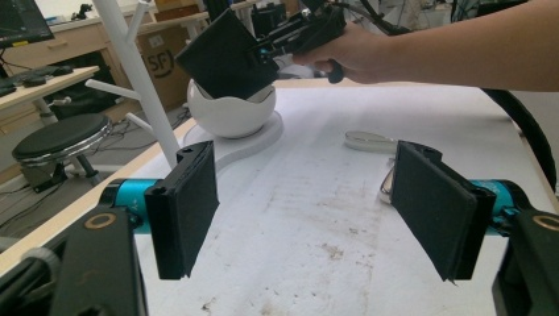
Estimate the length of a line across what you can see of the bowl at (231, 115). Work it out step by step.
Physical size ≈ 12.3 cm
Edge pixels: (189, 108), (273, 112)
Size in the image = √((273 - 189)² + (112 - 108)²) = 84 px
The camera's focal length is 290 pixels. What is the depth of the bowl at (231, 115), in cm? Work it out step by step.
Depth = focal length · physical size / size in the image = 290 · 12.3 / 84 = 42.5 cm
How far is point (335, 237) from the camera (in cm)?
26.5
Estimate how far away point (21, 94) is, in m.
1.149
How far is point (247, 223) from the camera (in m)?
0.302
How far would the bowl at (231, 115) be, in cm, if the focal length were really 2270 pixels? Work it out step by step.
Depth = focal length · physical size / size in the image = 2270 · 12.3 / 84 = 332.4 cm
